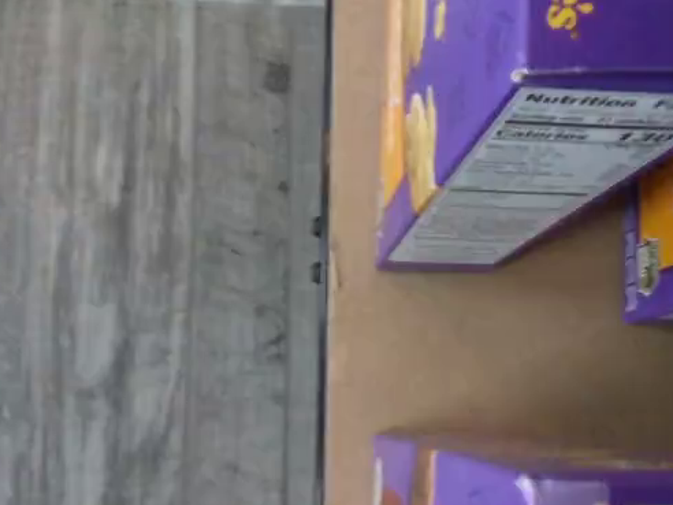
Question: Range to the point at (34,292)? Roughly is fine. Don't use digits.
Answer: fifteen inches

Question: How far off is the point at (323,464) from whoever took this picture? Roughly is fine. Don't use digits.
Answer: thirteen inches

Question: The point at (88,341) closer than 6.9 inches to the lens?
Answer: no

Question: Which is the far one, the point at (199,277) or the point at (535,231)?
Answer: the point at (199,277)

Question: Guess how far the point at (6,148) is from the lens. Roughly is fine. Don't use digits.
Answer: sixteen inches

Question: Determine whether the point at (264,163) is located at a distance greater than 40 inches from the camera.
Answer: no

